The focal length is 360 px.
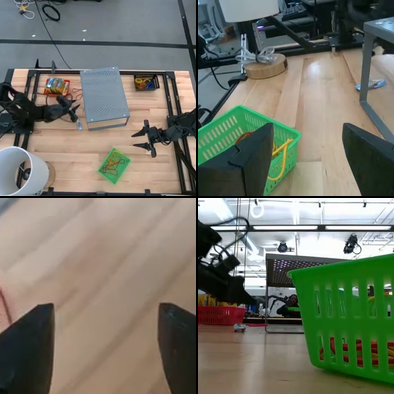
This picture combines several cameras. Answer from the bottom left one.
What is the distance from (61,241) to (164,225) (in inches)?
2.94

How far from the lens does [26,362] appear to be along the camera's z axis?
0.235ft

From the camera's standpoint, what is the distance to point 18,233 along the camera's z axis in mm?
266

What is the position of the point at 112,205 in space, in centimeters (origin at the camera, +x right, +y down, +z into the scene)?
(1.1, -7.2, 28.2)

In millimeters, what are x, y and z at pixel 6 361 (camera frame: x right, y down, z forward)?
(-18, 13, 71)

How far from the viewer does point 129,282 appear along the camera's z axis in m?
0.22

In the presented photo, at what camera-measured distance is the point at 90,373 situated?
0.596 ft

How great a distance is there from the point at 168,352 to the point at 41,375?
3.4 cm

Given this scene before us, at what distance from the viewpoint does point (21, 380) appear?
0.07 m

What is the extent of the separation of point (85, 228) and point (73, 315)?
83mm

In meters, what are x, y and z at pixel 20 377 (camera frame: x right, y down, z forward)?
(-0.015, 0.015, 0.068)

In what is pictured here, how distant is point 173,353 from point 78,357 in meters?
0.10

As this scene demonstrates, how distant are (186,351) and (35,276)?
6.29 inches

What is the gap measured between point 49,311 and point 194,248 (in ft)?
0.53

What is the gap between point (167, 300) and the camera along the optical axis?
0.21 meters

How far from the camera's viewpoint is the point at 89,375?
181 millimetres

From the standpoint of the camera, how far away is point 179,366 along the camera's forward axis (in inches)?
3.62

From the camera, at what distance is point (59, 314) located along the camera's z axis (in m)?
0.21
